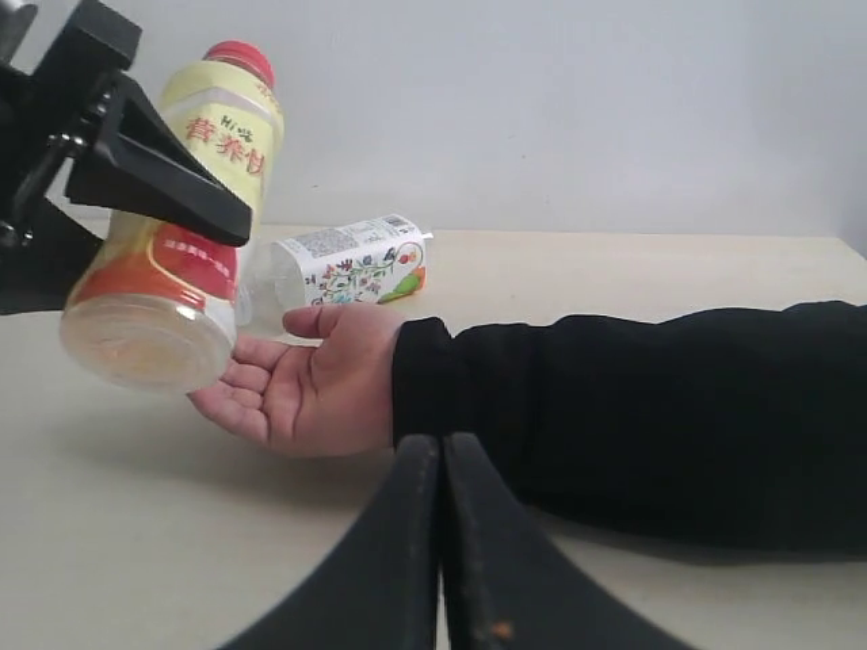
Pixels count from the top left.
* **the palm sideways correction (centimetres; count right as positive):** -6.5
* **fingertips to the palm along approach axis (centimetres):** 20.7
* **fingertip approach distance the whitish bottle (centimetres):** 37.2
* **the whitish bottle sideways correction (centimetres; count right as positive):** -6.2
